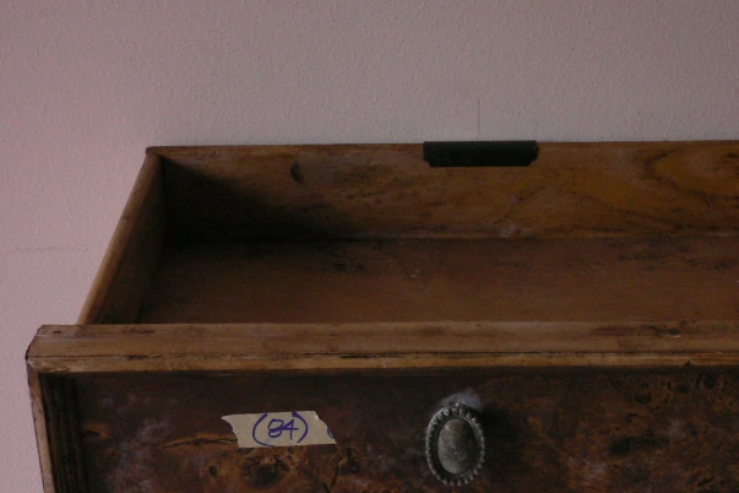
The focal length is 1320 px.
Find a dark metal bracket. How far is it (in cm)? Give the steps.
Position in the image: (481, 153)
Endpoints: (424, 153), (537, 153)
Size in the image = 537 − 424 = 113 px
Physical size ≈ 8.1 cm
Depth = focal length × physical size / size in the image = 1320 × 8.1 / 113 = 94.6 cm
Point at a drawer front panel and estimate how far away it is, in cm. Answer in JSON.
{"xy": [521, 475], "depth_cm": 78.6}
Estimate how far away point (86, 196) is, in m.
0.997
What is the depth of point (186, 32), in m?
0.951
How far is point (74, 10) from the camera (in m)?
0.948
